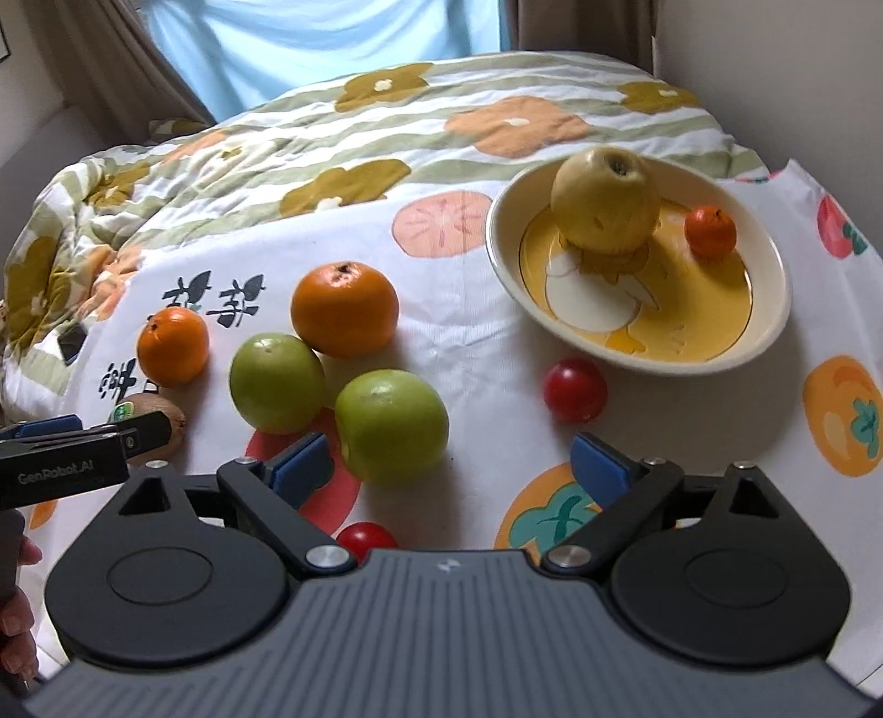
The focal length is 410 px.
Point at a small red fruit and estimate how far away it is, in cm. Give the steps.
Pixel: (574, 387)
Endpoints: (575, 357), (575, 422)
Apparent size = 422 − 357 = 65 px
Actual size ≈ 3.2 cm
Distance = focal length × actual size / apparent size = 410 × 3.2 / 65 = 20.2 cm
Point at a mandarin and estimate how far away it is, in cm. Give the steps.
Pixel: (345, 305)
Endpoints: (292, 320), (397, 299)
Apparent size = √((397 − 292)² + (320 − 299)²) = 107 px
Actual size ≈ 6.0 cm
Distance = focal length × actual size / apparent size = 410 × 6.0 / 107 = 23.0 cm
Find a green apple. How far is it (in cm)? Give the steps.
Pixel: (391, 417)
Endpoints: (383, 369), (403, 483)
Apparent size = √((403 − 383)² + (483 − 369)²) = 116 px
Actual size ≈ 5.1 cm
Distance = focal length × actual size / apparent size = 410 × 5.1 / 116 = 18.0 cm
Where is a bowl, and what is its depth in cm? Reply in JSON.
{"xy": [522, 202], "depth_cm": 27.1}
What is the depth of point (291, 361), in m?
0.20
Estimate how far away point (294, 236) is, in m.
0.33
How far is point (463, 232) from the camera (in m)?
0.29
